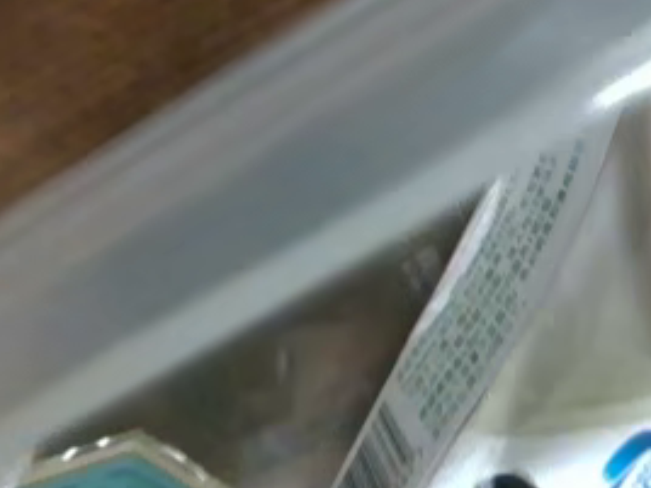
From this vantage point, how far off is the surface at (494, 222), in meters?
0.111m or so.
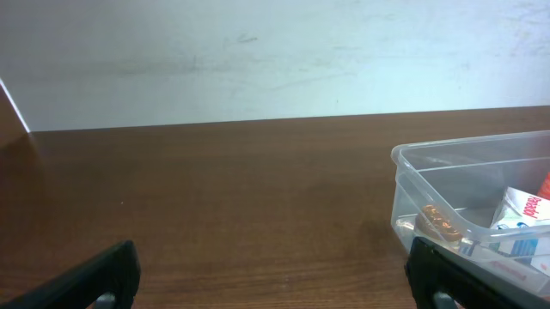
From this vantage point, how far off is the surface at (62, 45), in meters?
0.542m or so.
